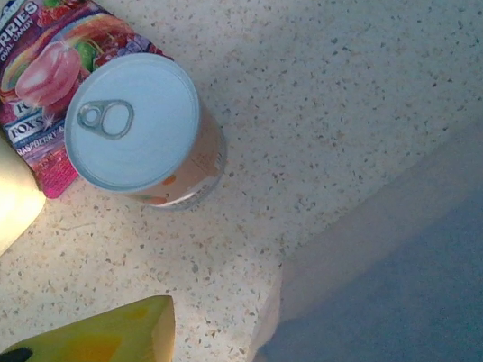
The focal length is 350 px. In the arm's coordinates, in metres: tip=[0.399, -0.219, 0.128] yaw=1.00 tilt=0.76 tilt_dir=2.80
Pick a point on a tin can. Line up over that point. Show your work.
Tin can: pixel (142, 125)
Spot straight below the gripper: (271, 297)
Error right in the picture ~ -0.056 m
Error up in the picture ~ 0.085 m
Picture right, in the arm's axes = (cos(yaw), sin(yaw)) = (cos(1.00), sin(1.00)) = (0.540, 0.841)
Picture up, in the arm's axes = (-sin(yaw), cos(yaw)) = (-0.841, 0.540)
Move = error right * picture right + error up * picture up = -0.056 * (0.540, 0.841) + 0.085 * (-0.841, 0.540) = (-0.102, -0.001) m
Goal = tip + move = (0.399, -0.219) + (-0.102, -0.001) = (0.297, -0.220) m
Distance to move = sqrt((-0.102)**2 + (-0.001)**2) = 0.102 m
Lined up before the move (within 0.02 m)? 0.102 >= 0.02, so no
